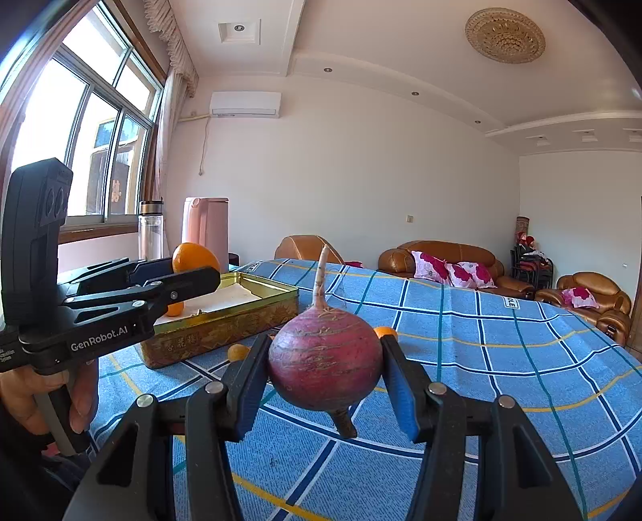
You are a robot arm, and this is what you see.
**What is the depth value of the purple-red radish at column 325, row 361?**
Its depth is about 0.09 metres.

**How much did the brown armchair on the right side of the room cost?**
I can't tell its price from the photo.

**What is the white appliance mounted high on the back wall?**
An air conditioner

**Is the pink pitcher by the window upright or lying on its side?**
Upright

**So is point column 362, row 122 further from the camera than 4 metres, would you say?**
no

